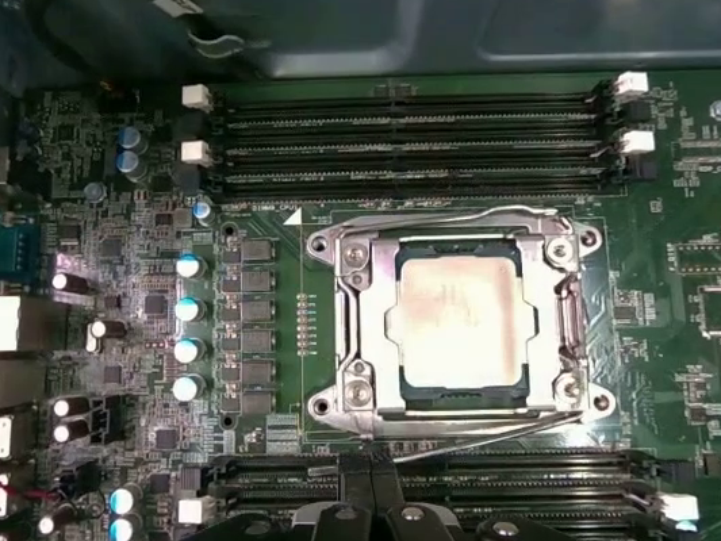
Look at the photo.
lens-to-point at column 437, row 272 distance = 181 millimeters
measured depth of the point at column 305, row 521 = 110 millimeters
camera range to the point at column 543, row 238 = 185 millimeters
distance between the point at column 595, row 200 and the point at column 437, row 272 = 64 millimeters
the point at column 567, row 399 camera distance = 178 millimeters
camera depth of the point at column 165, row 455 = 179 millimeters
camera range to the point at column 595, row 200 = 193 millimeters
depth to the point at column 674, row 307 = 189 millimeters
